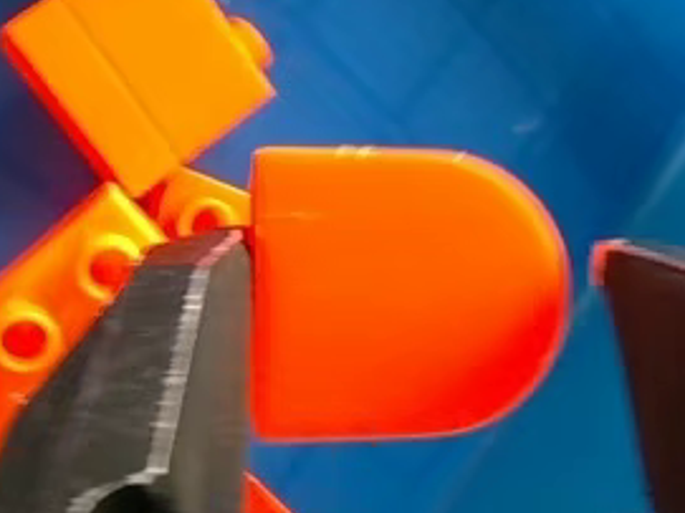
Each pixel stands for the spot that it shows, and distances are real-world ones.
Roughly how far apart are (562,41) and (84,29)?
0.105 m

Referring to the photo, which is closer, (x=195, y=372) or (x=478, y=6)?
(x=195, y=372)

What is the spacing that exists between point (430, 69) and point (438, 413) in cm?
9.6

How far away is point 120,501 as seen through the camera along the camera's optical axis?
2.53 inches

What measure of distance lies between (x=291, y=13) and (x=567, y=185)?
7.2 centimetres

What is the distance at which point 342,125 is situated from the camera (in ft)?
0.614

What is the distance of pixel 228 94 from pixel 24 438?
9.4 centimetres

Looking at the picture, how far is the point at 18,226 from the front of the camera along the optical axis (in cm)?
15.8

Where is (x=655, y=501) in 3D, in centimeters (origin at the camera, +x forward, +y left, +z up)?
(10.4, -3.3, -2.6)

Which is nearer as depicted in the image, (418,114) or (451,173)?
(451,173)

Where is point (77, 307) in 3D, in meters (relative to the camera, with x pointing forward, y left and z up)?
(0.144, 0.038, -0.007)

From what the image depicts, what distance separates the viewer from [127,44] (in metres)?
0.148

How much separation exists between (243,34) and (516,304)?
0.073m

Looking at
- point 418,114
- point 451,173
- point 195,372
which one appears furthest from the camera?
point 418,114

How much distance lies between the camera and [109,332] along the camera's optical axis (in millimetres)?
81

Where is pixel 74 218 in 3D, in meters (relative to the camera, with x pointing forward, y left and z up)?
(0.146, 0.039, 0.006)

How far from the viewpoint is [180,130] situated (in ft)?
0.501

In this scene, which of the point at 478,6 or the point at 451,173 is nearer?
the point at 451,173

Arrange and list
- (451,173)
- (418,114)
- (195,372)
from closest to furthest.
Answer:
(195,372), (451,173), (418,114)

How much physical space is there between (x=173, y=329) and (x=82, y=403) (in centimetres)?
1.1

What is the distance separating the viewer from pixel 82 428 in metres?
0.069

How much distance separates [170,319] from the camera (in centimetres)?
8.2

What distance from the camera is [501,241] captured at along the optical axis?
11.4 centimetres
